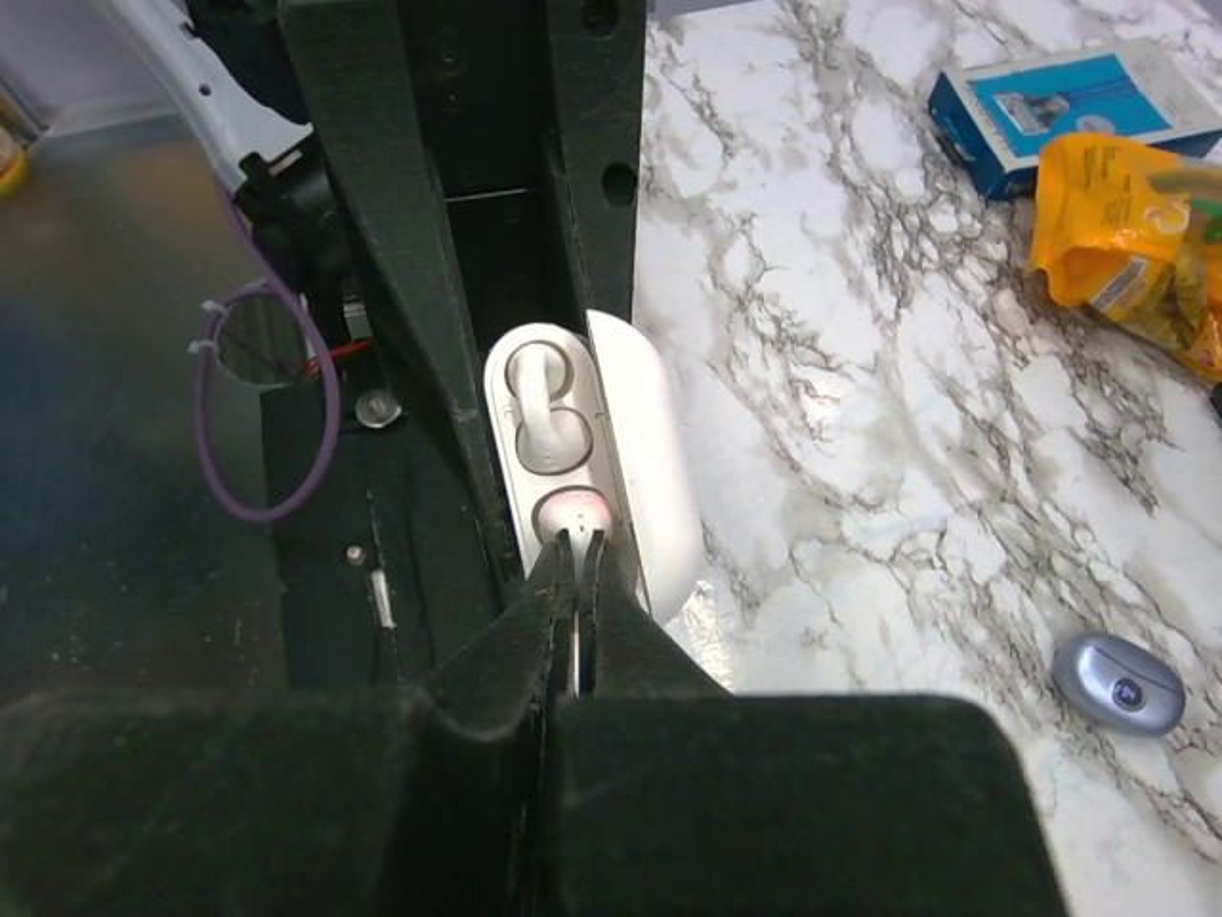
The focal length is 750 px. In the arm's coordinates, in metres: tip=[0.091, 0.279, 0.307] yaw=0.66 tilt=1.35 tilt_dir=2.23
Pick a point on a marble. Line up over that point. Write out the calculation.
Marble: pixel (951, 476)
Going straight down, the gripper lands at: (599, 744)
Gap right in the picture ≈ 0.227 m
Gap up in the picture ≈ 0.158 m
Picture right, in the arm's axes = (cos(yaw), sin(yaw)) = (cos(0.66), sin(0.66)) = (0.790, 0.613)
Picture up, in the arm's axes = (-sin(yaw), cos(yaw)) = (-0.613, 0.790)
Move = gap right × picture right + gap up × picture up = 0.227 × (0.790, 0.613) + 0.158 × (-0.613, 0.790) = (0.082, 0.264) m
Target = tip + move = (0.091, 0.279) + (0.082, 0.264) = (0.173, 0.543) m
Distance to move = √(0.082² + 0.264²) = 0.276 m
Lined up to begin with (within 0.02 m)? 0.276 ≥ 0.02, so no
